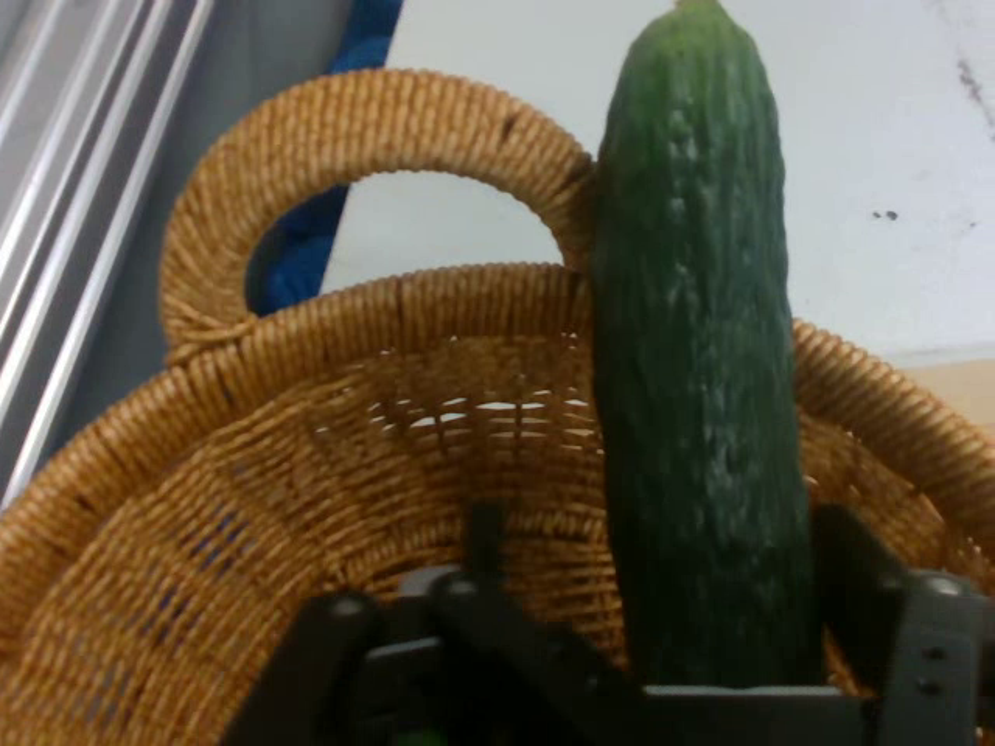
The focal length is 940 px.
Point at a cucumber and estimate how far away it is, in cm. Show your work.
Position in the image: (706, 498)
Endpoints: (594, 354), (791, 338)
Span in the image = √((791 − 594)² + (354 − 338)²) = 198 px
True span ≈ 3.7 cm
Distance from the camera = focal length × true span ÷ span in the image = 940 × 3.7 ÷ 198 = 17.6 cm
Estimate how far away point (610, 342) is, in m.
0.183
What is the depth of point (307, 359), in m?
0.233
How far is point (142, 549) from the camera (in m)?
0.242
